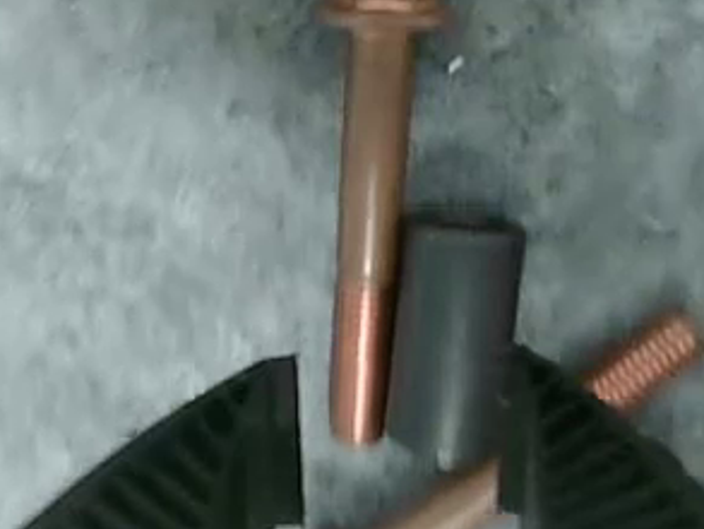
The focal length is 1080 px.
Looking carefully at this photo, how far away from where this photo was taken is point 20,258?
17.6cm

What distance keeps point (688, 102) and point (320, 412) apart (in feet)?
0.246

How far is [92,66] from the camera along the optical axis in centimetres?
16.7

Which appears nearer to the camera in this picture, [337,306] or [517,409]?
[517,409]

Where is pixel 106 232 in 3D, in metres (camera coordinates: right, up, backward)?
(-0.039, 0.005, -0.173)

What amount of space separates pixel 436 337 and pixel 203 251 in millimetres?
41

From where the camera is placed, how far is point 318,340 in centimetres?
17.4

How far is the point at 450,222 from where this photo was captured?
159 millimetres

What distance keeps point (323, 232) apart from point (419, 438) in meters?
0.035

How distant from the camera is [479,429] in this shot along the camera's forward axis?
0.521ft

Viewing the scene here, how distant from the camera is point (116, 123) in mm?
169

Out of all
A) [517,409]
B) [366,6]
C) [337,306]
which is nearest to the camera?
[517,409]

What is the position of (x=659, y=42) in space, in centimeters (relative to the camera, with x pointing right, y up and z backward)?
(4.5, 3.3, -15.8)

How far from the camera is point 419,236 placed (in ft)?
0.504

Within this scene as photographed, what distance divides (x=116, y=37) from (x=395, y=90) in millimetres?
45

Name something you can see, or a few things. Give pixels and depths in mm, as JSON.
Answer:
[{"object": "black sleeve", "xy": [457, 330], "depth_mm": 155}]

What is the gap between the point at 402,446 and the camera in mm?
161

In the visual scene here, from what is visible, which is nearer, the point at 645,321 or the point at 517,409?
the point at 517,409
